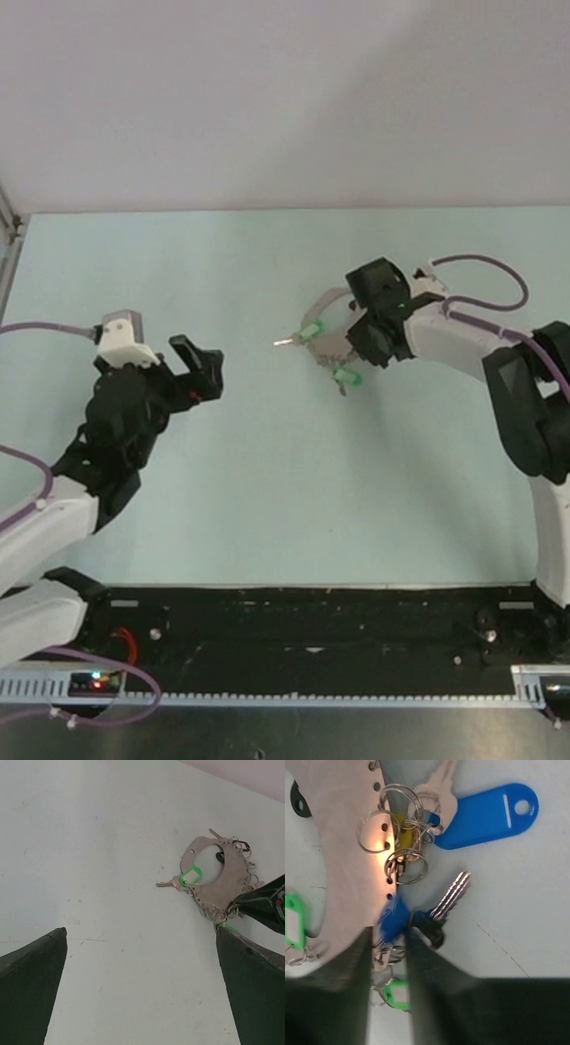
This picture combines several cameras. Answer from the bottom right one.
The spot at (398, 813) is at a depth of 13 cm.
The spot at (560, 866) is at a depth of 12 cm.
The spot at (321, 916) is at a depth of 18 cm.
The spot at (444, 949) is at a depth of 15 cm.
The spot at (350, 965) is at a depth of 8 cm.
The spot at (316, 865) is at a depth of 16 cm.
